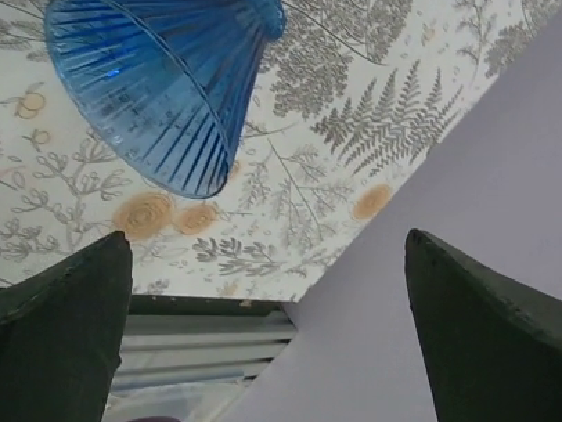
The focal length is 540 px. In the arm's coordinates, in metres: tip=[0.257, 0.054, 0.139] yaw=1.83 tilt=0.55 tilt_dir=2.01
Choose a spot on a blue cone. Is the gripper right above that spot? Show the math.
Blue cone: pixel (157, 67)
Spot straight below the gripper: (106, 36)
Offset right in the image ≈ 0.018 m
Offset up in the image ≈ -0.019 m
Image right, in the arm's axes = (cos(yaw), sin(yaw)) = (cos(1.83), sin(1.83)) = (-0.256, 0.967)
Image up, in the arm's axes = (-sin(yaw), cos(yaw)) = (-0.967, -0.256)
Move = offset right × image right + offset up × image up = 0.018 × (-0.256, 0.967) + (-0.019) × (-0.967, -0.256) = (0.014, 0.022) m
Target = tip + move = (0.257, 0.054) + (0.014, 0.022) = (0.271, 0.076) m
Length of the move = √(0.014² + 0.022²) = 0.026 m
Lined up (within 0.02 m)? 0.026 ≥ 0.02, so no
